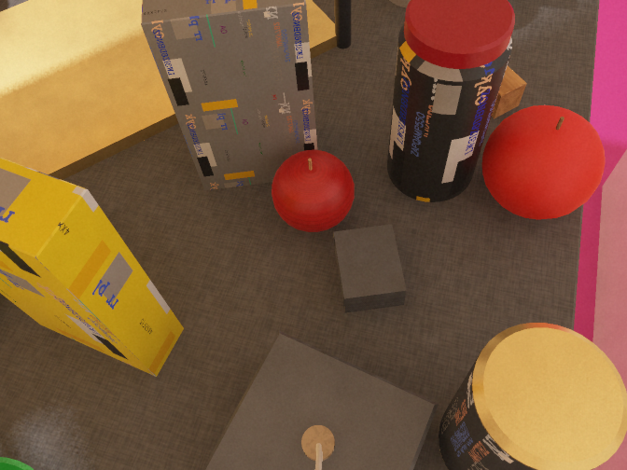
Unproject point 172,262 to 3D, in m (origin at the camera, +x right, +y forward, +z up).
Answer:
(-0.105, 0.432, -0.020)

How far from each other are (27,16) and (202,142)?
28.8 centimetres

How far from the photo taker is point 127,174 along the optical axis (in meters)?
0.475

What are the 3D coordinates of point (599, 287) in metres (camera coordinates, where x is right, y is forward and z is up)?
(0.505, 1.031, -0.093)

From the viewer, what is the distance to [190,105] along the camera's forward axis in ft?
1.244

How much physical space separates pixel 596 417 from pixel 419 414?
0.100m

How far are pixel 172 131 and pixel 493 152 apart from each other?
0.264 metres

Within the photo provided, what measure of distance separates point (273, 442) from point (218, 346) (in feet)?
0.322

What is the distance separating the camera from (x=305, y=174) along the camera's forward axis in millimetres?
398

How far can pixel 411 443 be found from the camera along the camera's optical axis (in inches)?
12.35

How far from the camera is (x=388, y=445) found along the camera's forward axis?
31.4 cm

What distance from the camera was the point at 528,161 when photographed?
0.380m

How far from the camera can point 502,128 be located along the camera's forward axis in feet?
1.319

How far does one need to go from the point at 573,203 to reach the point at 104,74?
0.400m

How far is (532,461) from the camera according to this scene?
0.786 ft

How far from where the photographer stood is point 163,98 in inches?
19.62

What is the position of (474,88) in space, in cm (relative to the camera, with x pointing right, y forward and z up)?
(9.3, 33.6, 8.5)
